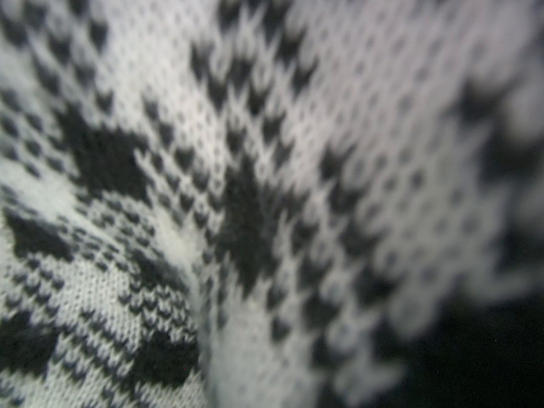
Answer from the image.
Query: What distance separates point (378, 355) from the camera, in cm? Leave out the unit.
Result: 4.3
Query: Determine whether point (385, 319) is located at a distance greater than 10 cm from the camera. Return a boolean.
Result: False
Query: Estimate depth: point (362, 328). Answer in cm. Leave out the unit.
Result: 6.5
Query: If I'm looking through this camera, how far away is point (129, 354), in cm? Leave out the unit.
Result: 13.2
